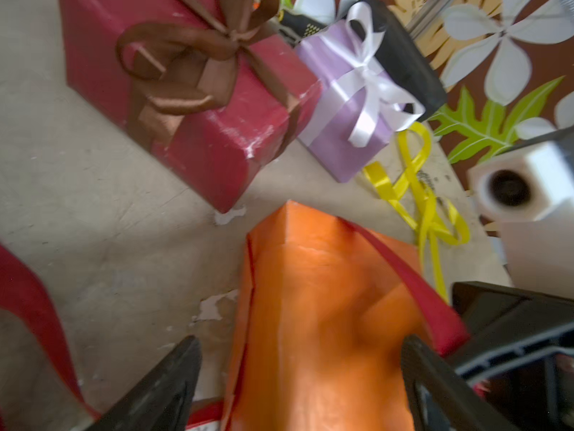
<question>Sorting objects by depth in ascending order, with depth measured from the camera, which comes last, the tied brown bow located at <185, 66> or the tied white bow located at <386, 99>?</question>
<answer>The tied white bow</answer>
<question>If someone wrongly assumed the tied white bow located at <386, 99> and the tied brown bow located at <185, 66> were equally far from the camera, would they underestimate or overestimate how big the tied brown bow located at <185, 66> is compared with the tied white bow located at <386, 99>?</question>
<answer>Overestimate</answer>
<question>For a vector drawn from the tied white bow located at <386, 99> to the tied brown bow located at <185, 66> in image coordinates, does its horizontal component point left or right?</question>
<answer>Left</answer>
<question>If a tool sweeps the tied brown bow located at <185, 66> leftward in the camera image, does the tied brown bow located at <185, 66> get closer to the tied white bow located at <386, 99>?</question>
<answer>No</answer>
